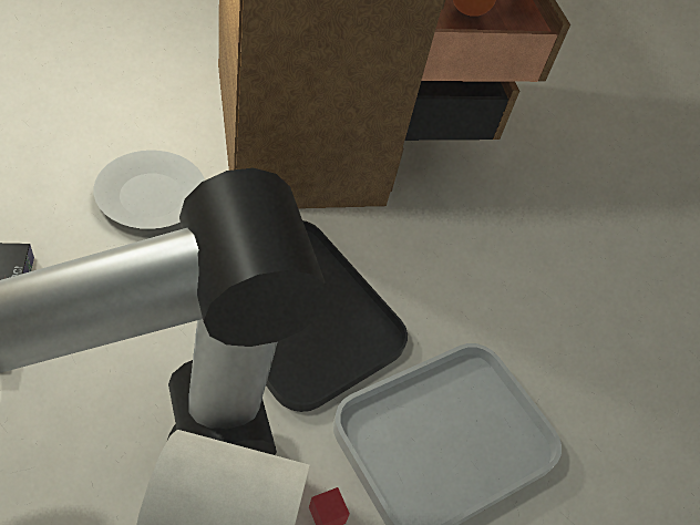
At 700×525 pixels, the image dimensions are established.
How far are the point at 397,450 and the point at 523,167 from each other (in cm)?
66.0

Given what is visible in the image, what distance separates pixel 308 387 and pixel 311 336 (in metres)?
0.09

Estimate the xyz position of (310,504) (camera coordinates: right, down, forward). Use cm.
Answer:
(-4.9, 30.4, 89.1)

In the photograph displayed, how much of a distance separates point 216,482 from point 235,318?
8.04 inches

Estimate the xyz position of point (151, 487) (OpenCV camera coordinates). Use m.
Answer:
(-0.107, 0.122, 0.381)

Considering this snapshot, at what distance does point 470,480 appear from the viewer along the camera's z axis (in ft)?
3.15

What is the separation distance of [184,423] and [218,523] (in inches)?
17.00

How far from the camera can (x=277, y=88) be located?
40.04 inches

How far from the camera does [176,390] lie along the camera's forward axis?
81.8cm

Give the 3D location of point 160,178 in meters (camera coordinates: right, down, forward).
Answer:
(-0.327, -0.144, 1.215)

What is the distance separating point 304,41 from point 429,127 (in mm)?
287

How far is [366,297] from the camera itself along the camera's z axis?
1125 mm

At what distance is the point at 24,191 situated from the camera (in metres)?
1.16

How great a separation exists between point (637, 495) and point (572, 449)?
101 millimetres

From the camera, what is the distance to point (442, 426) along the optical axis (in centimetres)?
100.2

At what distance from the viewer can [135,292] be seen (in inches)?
22.86

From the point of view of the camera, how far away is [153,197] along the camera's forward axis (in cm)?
118.6

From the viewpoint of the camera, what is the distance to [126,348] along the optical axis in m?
1.01
